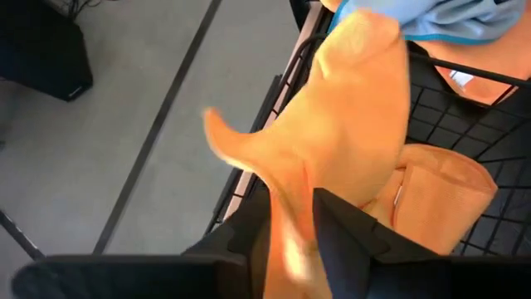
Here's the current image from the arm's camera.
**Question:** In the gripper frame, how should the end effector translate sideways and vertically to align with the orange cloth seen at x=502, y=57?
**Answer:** The in-plane displacement from the gripper axis to the orange cloth seen at x=502, y=57 amounts to 237 millimeters to the right and 53 millimeters up.

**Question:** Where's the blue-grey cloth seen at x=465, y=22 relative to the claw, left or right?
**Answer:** The answer is right.

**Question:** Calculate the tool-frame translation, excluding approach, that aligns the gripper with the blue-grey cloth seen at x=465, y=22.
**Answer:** Shift 195 millimeters to the right and 88 millimeters up.

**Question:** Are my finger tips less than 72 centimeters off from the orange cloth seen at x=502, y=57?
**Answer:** Yes.

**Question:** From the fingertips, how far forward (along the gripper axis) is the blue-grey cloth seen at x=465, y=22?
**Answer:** About 210 millimeters.

